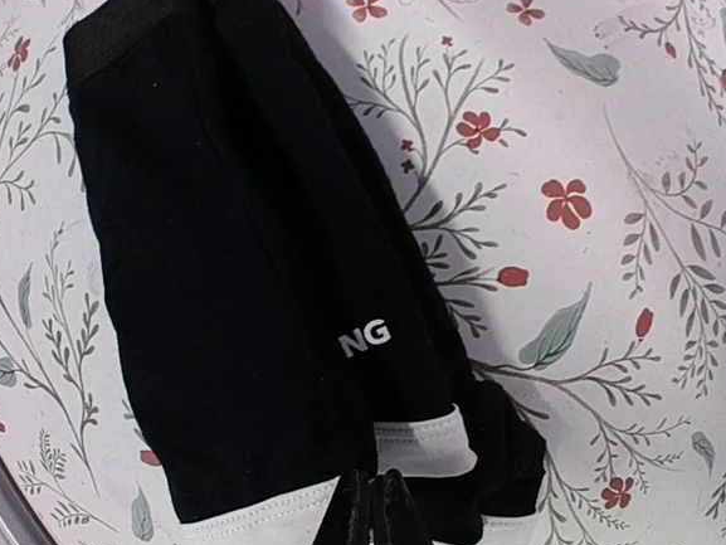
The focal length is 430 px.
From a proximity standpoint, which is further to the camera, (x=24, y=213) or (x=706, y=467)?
(x=24, y=213)

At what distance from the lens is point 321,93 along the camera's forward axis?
0.395ft

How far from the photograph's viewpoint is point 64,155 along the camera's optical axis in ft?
0.47

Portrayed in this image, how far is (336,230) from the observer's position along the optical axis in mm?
108

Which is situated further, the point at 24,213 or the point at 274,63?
the point at 24,213

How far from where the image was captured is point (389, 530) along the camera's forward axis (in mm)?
67

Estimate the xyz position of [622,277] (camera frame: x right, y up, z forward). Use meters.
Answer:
(0.083, -0.002, 0.120)

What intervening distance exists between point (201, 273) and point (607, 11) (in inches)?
6.33

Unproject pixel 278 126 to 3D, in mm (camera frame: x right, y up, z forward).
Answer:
(-23, 39, 110)

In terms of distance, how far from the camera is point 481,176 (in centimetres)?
12.5

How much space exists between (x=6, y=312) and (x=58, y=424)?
57 mm

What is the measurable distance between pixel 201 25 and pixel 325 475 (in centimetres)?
13.2

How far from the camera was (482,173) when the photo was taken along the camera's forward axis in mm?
125

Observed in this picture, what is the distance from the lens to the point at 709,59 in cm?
11.1

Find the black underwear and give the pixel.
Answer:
(238, 257)

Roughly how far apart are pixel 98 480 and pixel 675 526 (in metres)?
0.24

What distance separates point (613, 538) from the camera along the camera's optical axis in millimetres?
121
